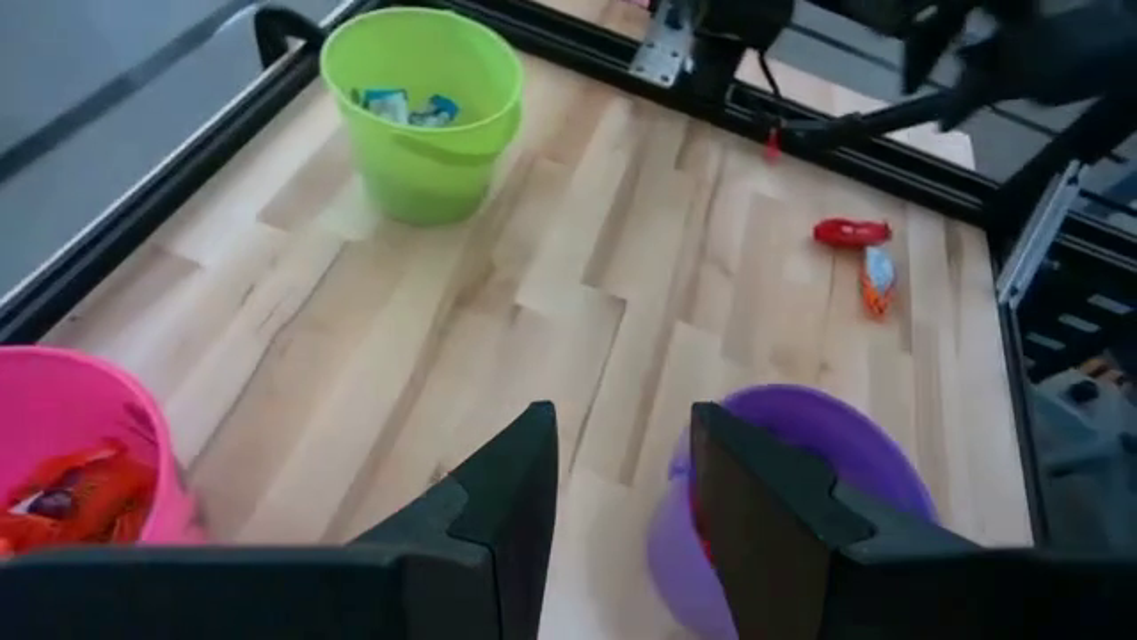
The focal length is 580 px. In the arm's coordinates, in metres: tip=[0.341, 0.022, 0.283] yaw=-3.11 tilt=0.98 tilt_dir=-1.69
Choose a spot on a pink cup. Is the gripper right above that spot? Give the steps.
Pink cup: pixel (77, 402)
Going straight down, the gripper lands at: (486, 631)
Offset right in the image ≈ -0.217 m
Offset up in the image ≈ 0.082 m
Image right, in the arm's axes = (cos(yaw), sin(yaw)) = (cos(-3.11), sin(-3.11)) = (-1.000, -0.032)
Image up, in the arm's axes = (-sin(yaw), cos(yaw)) = (0.032, -1.000)
Move = offset right · image right + offset up · image up = -0.217 · (-1.000, -0.032) + 0.082 · (0.032, -1.000) = (0.220, -0.075) m
Target = tip + move = (0.341, 0.022) + (0.220, -0.075) = (0.561, -0.053) m
Length of the move = √(0.220² + (-0.075)²) = 0.232 m
Lined up (within 0.02 m)? 0.232 ≥ 0.02, so no
